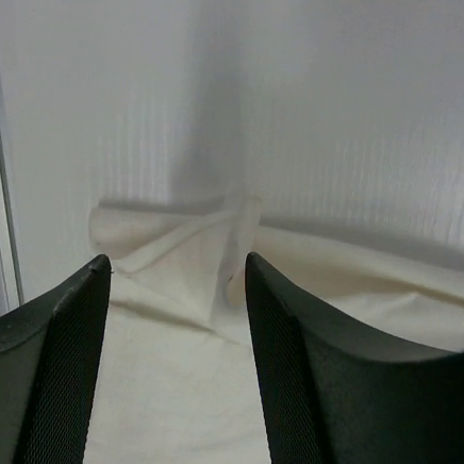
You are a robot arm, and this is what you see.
Q: Need depth of the cloth at (178, 395) from the camera. Round it. Spell it out.
A: Ten inches
